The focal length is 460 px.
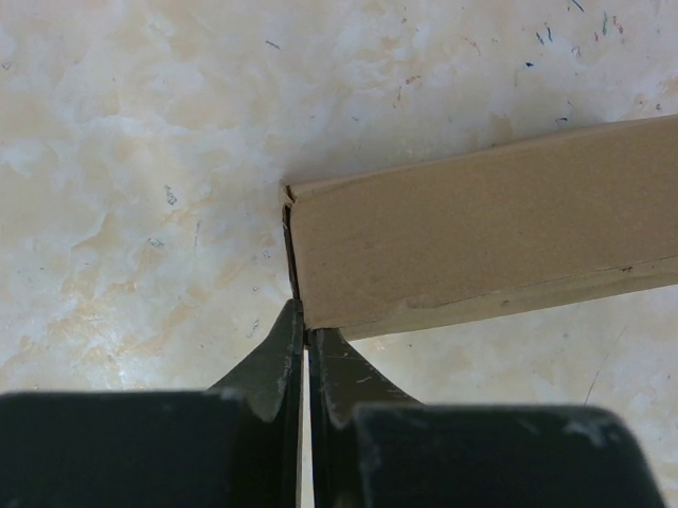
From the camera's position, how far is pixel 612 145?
14.8 centimetres

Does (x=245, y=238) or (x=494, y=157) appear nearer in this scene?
(x=494, y=157)

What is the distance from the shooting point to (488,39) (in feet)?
0.78

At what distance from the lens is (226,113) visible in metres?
0.23

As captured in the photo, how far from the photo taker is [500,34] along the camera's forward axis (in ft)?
0.78

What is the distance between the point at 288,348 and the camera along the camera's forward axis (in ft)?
0.33

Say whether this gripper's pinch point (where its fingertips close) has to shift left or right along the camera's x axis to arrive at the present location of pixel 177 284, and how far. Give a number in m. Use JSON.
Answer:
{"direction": "left", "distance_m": 0.074}

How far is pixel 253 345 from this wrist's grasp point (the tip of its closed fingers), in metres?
0.11

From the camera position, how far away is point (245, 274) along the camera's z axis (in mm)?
239

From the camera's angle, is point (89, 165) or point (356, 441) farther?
point (89, 165)

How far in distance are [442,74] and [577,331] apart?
0.534ft

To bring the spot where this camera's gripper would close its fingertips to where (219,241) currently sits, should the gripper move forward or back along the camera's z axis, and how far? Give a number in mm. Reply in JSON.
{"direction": "forward", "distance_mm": 85}

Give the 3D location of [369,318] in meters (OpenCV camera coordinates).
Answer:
(0.007, 0.016, 0.118)

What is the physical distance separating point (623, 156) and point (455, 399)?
0.17 meters

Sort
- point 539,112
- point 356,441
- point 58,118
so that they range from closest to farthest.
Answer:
point 356,441
point 58,118
point 539,112

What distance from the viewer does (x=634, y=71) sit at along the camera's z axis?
9.86 inches

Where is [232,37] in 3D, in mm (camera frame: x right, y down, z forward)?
(-52, -106, 220)

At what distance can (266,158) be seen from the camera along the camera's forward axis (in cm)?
23.1

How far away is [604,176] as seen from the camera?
141mm

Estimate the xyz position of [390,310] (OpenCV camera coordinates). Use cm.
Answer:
(1.3, 1.5, 11.9)

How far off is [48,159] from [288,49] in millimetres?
131

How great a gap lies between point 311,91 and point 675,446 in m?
0.30

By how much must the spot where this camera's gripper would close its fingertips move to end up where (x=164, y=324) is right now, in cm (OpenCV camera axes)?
(-8.2, 1.8, 8.8)

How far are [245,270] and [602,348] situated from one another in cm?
20.9

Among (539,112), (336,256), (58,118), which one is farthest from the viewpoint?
(539,112)

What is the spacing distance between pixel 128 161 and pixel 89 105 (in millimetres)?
32
